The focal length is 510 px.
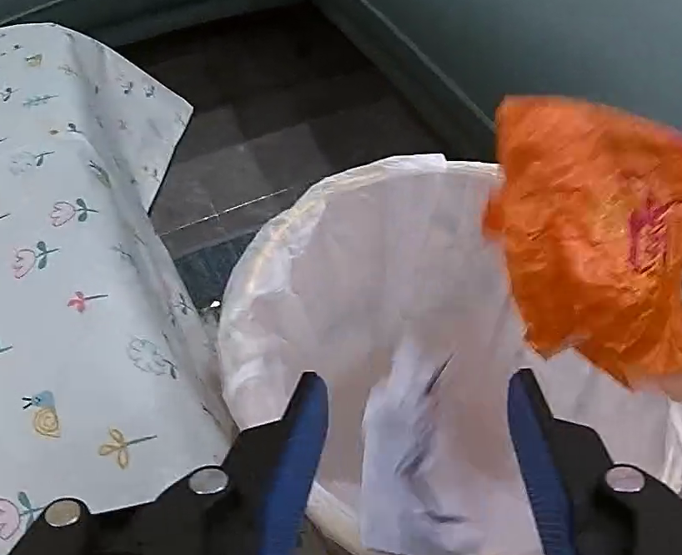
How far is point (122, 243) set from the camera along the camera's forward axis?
0.220 meters

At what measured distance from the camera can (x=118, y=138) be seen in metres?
0.374

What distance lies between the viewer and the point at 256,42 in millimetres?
1059

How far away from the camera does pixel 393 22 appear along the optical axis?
1.930ft

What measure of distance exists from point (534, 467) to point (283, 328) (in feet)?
0.578

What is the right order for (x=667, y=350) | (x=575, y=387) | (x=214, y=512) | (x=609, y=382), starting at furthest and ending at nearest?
(x=575, y=387) → (x=609, y=382) → (x=667, y=350) → (x=214, y=512)

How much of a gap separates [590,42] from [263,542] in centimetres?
54.3

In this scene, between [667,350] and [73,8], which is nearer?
[667,350]

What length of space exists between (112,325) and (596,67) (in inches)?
18.81

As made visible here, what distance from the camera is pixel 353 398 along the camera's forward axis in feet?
1.424

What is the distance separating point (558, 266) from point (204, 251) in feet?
2.144

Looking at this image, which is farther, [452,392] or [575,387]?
[452,392]

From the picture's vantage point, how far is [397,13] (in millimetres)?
578

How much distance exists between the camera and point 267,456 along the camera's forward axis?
8.9cm

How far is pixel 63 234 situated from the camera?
0.205 m

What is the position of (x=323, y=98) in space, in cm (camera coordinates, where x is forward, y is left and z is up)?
(96.5, 4.0, 34.9)

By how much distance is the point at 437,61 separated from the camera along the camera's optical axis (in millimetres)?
541

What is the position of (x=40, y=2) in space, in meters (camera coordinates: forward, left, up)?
(0.590, 0.468, 0.392)

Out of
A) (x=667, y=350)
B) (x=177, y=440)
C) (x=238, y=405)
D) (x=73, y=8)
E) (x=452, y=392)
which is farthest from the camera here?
(x=73, y=8)

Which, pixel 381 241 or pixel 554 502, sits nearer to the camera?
pixel 554 502

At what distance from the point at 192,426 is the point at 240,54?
1026mm

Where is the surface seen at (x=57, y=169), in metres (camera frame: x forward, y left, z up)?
(0.227, 0.145, 0.051)

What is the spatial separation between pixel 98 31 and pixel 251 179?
370 mm
